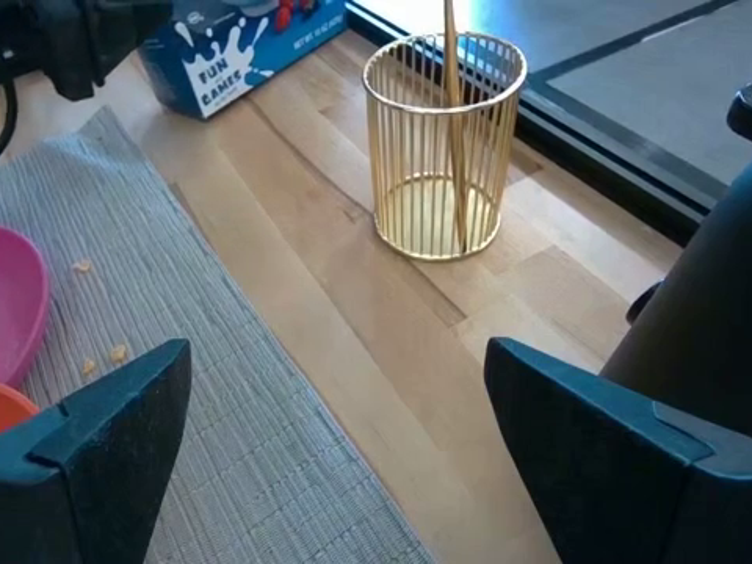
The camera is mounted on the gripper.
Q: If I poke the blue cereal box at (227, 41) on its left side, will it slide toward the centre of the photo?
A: Yes.
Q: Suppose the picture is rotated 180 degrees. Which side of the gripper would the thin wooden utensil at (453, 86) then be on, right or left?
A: Left.
